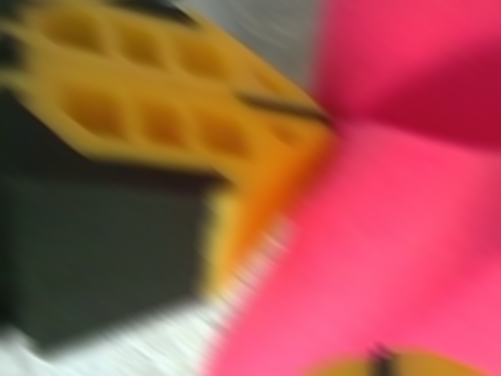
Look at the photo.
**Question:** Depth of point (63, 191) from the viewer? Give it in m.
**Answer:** The depth is 0.112m.

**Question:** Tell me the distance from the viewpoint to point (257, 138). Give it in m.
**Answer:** That's 0.138m.

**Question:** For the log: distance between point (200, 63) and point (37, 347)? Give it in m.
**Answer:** Somewhere around 0.063m.

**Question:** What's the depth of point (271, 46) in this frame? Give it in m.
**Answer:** Maybe 0.171m.

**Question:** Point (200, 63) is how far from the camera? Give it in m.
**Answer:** The camera is 0.151m from point (200, 63).

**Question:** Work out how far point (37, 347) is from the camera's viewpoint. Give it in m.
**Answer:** Roughly 0.148m from the viewpoint.

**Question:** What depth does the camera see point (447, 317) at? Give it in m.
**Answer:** The depth is 0.139m.

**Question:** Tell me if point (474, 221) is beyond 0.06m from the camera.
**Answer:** yes

